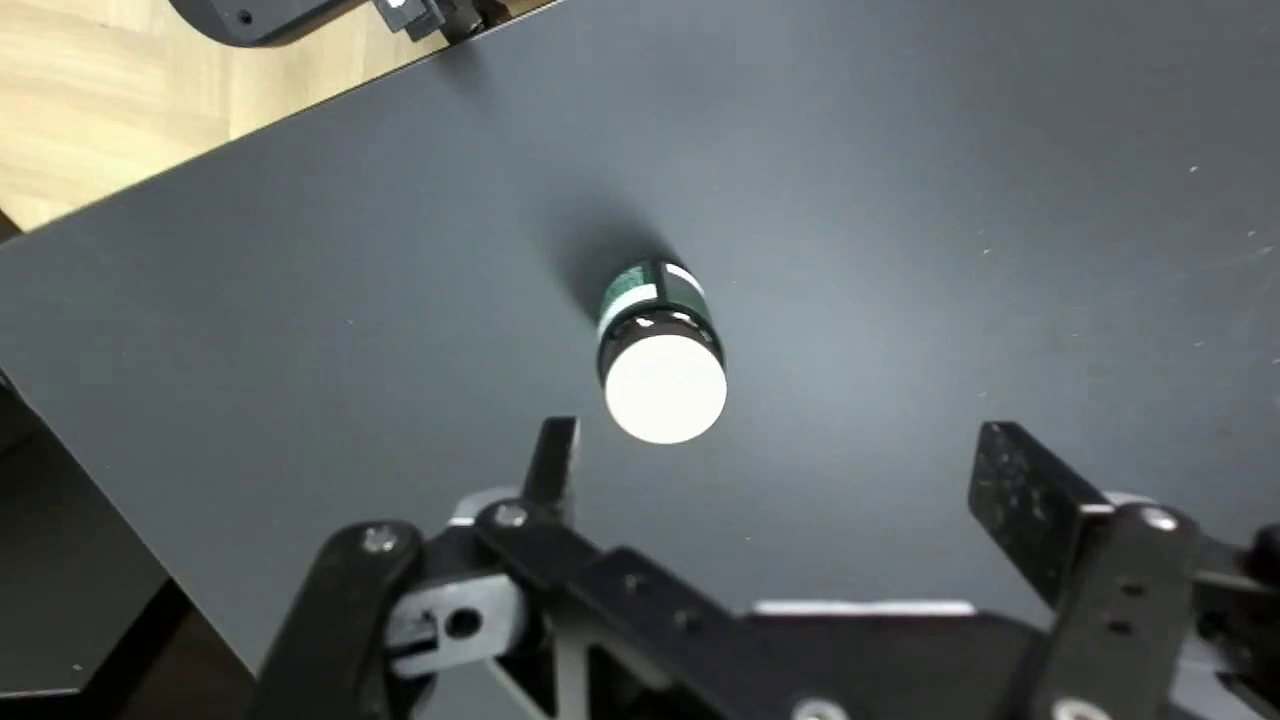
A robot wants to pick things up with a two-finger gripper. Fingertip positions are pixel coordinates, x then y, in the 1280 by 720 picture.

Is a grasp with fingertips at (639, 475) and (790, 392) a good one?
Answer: No

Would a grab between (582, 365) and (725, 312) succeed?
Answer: Yes

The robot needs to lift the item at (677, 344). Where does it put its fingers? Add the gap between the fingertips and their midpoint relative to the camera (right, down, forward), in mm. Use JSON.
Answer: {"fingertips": [[576, 370], [744, 348]], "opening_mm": 82, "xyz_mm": [8, -2, 357]}

